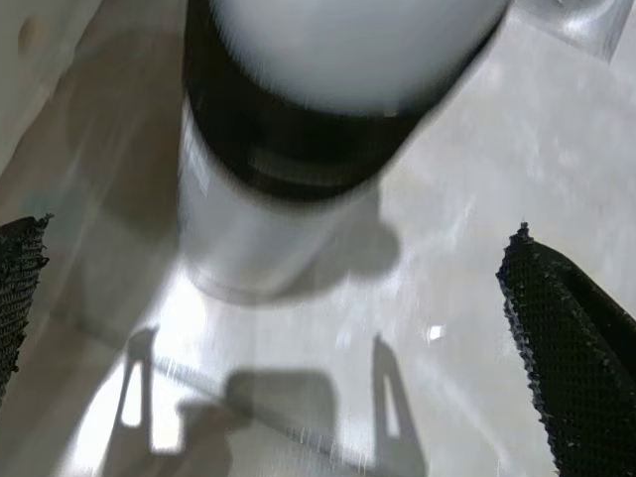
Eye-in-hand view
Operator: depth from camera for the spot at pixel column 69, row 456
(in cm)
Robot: The estimated depth of the spot at pixel column 69, row 456 from the camera is 24.7 centimetres.
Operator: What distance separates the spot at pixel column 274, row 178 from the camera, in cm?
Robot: The z-distance from the camera to the spot at pixel column 274, row 178 is 16.4 centimetres.
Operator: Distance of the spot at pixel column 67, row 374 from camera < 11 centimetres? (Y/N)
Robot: N
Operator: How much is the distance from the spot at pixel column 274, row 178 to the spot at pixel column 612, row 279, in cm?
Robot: The direct distance between the spot at pixel column 274, row 178 and the spot at pixel column 612, row 279 works out to 22.1 centimetres.
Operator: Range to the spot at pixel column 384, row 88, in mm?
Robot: Relative to the camera, the spot at pixel column 384, row 88 sits at a depth of 129 millimetres.
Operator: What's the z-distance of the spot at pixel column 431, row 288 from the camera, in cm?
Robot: In this image, the depth of the spot at pixel column 431, row 288 is roughly 30.6 centimetres.
